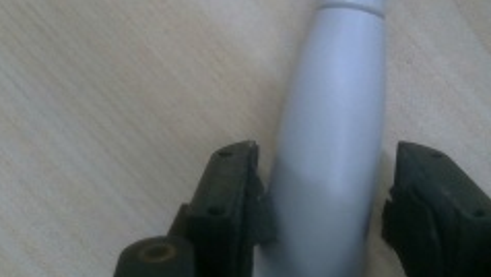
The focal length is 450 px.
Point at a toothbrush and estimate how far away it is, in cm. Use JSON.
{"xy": [322, 182], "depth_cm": 8.8}
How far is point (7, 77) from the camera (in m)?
0.120
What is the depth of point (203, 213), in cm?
7.0
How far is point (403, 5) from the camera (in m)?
0.120
